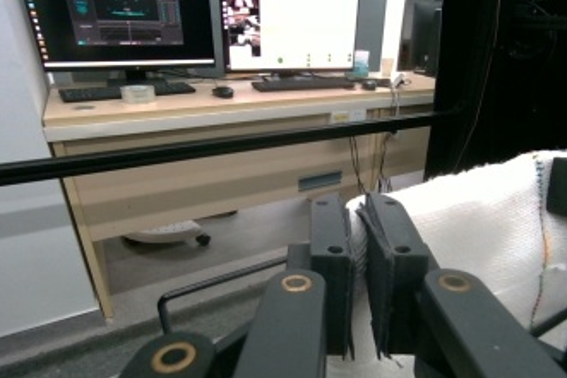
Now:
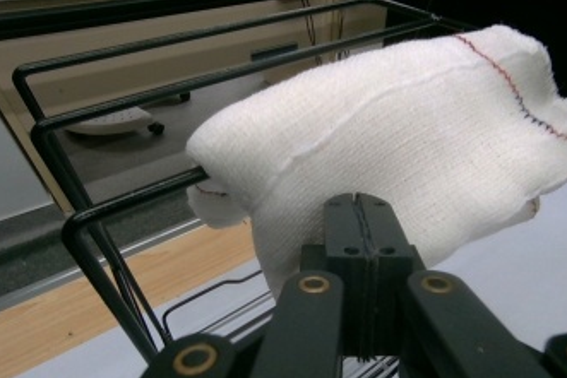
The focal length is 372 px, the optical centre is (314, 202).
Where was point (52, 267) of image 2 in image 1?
[83, 377]
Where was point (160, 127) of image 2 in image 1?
[207, 238]
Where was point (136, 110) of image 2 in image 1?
[187, 222]
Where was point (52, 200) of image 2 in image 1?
[97, 306]
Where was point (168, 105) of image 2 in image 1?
[217, 218]
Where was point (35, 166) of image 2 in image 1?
[90, 273]
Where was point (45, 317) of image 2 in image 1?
out of view
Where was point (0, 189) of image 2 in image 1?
[56, 292]
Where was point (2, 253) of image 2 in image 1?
[40, 358]
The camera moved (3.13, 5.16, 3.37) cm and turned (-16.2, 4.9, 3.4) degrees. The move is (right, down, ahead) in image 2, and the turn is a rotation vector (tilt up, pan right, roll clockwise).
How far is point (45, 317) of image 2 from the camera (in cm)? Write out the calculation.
Same point in image 1: out of view, so can't triangulate
Estimated depth ≈ 36.8 cm
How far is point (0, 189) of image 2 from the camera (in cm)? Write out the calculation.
Same point in image 1: (56, 292)
Lens distortion: small
With the camera's turn undone = (56, 292) rotated by (16.2, -4.9, -3.4) degrees = (19, 204)
Parallax in x = 19 - 0 = 19 px
Pixels from centre = 19 - 314 = -295 px
Depth = (focal length * move right - pixels from centre * move ahead) / parallax = (372 * 3.13 - (-295) * 3.37) / 19 = (1164.36 - (-994.15)) / 19 = 2158.51 / 19 = 113.6 cm
